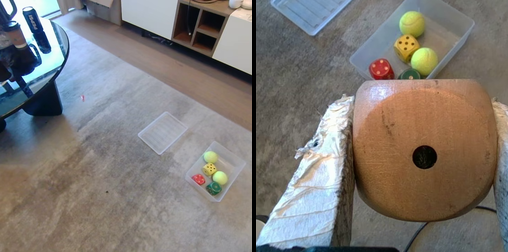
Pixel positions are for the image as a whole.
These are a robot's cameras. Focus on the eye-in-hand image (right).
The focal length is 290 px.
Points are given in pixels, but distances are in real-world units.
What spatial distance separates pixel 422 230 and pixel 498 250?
6.31 inches

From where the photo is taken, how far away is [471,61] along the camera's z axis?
0.721 metres

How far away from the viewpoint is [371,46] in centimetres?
75.9

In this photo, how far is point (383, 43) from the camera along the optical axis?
2.469ft

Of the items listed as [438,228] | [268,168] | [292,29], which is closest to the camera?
[438,228]

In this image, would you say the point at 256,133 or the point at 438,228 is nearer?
the point at 438,228

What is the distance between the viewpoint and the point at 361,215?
64.3cm

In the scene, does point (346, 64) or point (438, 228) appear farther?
point (346, 64)

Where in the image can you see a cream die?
(424, 148)

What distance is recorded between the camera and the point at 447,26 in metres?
0.730

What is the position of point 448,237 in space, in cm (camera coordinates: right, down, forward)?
(14.1, 23.6, 60.8)

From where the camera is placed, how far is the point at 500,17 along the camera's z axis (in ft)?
2.454

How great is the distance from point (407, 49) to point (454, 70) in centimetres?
13.2

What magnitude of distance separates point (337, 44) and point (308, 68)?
0.101 m

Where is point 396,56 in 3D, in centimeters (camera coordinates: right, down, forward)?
(3.7, -17.7, 73.5)

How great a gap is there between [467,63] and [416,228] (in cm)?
41.5

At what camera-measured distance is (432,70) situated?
0.679 m

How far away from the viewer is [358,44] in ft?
2.539
